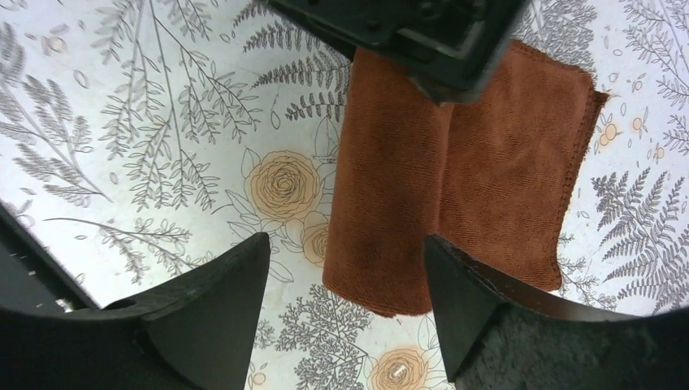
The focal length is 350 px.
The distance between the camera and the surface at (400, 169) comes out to 16.0 centimeters.
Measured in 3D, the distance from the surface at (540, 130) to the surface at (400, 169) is 11.2 centimeters.
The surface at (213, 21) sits 17.2 centimeters from the camera.
